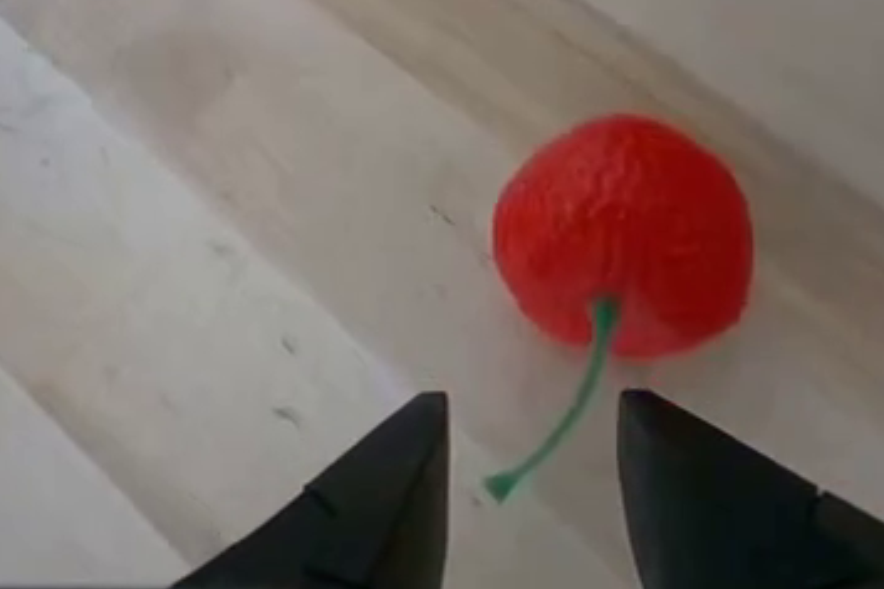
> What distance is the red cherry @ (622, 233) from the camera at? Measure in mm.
112 millimetres
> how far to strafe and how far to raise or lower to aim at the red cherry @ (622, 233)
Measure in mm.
right: 12 millimetres, up: 23 millimetres
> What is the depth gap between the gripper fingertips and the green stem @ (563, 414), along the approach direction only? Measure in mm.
23 millimetres
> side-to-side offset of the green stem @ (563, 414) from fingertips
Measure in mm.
right: 6 millimetres
